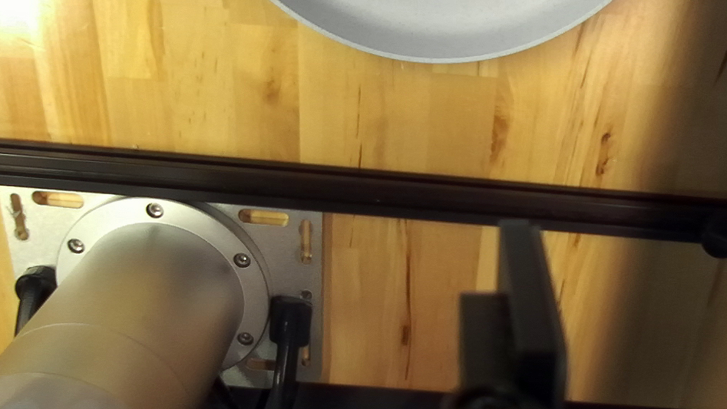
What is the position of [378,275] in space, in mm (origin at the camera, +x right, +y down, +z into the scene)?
(10, 43, 492)

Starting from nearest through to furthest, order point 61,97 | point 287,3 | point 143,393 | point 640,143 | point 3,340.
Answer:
point 143,393 → point 287,3 → point 640,143 → point 61,97 → point 3,340

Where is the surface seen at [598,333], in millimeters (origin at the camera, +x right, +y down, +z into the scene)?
(145, 79, 488)

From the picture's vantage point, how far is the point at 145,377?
1.202ft

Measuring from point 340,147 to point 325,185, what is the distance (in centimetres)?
2.2

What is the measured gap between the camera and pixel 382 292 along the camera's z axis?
19.56 inches

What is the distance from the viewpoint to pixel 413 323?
0.504 meters

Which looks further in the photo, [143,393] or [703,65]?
[703,65]

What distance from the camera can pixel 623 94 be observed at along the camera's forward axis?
428mm

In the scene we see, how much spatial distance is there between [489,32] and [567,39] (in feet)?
0.138

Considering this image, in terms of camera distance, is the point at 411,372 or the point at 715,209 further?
the point at 411,372

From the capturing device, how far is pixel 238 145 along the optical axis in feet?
1.531

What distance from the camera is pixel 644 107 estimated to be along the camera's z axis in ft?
1.409

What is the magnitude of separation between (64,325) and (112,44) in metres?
0.156

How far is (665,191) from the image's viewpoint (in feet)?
1.467

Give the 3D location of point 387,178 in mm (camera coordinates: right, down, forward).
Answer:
(14, -14, 461)

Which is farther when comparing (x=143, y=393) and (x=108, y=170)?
(x=108, y=170)

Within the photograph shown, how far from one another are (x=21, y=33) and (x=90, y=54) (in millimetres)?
36

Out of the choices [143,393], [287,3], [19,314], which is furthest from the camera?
[19,314]

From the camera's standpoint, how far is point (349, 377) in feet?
1.727

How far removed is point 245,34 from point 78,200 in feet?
0.467

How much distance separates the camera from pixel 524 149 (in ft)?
1.468

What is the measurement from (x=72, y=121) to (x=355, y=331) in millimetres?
203
